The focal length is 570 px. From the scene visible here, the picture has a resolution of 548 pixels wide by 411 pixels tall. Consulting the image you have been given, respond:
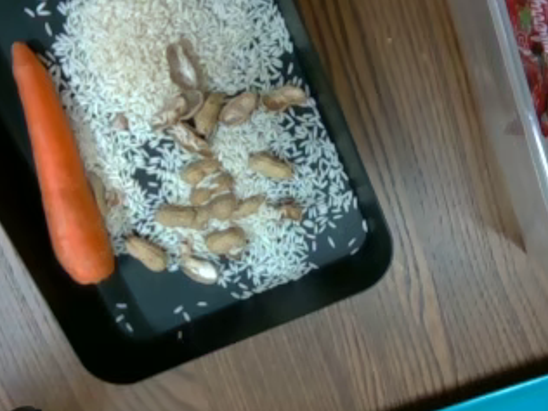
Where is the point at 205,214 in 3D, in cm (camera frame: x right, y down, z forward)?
(-3.9, 0.6, 33.3)

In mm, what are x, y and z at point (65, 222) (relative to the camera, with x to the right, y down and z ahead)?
(-113, 10, 317)

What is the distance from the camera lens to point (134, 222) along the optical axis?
1.104 feet

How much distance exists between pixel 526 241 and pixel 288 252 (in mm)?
146

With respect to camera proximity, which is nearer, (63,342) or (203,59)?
(203,59)

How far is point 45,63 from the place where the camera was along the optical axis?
12.66 inches

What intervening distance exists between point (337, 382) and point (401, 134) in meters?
0.16

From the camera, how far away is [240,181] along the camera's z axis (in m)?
0.33

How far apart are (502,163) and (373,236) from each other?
87 millimetres

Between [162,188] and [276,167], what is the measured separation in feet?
0.22

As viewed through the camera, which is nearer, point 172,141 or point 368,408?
point 172,141

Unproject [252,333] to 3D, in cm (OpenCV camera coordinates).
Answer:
(-1.2, 7.8, 33.8)

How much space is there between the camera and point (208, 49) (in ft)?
1.04

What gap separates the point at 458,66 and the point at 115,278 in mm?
237

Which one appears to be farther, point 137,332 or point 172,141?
point 137,332

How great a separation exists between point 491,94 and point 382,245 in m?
0.10

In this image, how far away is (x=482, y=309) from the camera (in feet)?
1.12

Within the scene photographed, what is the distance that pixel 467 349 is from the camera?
348 millimetres

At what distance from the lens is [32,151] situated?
332 mm

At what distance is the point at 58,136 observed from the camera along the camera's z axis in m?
0.32

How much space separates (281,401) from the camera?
1.183ft
